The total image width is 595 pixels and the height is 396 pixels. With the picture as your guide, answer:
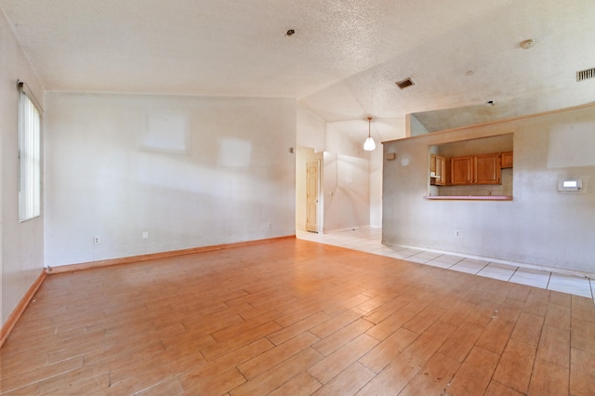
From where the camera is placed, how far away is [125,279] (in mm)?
3201

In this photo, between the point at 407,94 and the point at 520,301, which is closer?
the point at 520,301

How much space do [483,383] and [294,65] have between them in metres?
4.24

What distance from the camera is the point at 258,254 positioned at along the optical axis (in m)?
4.57

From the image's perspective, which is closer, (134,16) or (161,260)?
(134,16)

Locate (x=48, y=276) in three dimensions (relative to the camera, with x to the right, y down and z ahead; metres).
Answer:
(-3.34, 1.05, 3.33)

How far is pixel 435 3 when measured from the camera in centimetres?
271

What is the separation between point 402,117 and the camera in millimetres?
6160

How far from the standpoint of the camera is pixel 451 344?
1.80 m

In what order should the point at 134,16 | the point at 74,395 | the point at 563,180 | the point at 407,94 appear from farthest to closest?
the point at 407,94, the point at 563,180, the point at 134,16, the point at 74,395

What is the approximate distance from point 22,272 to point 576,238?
21.4 feet

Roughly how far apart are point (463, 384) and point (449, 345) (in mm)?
402

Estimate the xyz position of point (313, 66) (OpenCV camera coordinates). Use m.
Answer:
(0.27, -2.17, 4.09)

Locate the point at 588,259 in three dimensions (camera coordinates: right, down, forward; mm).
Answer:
(3820, 810, 3256)

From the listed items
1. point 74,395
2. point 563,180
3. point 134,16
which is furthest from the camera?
point 563,180

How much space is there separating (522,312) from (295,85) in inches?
188

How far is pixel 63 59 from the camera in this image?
109 inches

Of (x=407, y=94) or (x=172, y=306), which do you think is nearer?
(x=172, y=306)

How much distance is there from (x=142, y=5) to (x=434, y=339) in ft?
11.9

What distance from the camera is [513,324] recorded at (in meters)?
2.07

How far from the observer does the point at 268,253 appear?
4637 millimetres

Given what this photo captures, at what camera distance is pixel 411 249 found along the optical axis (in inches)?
192

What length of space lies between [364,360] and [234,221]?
13.2 ft
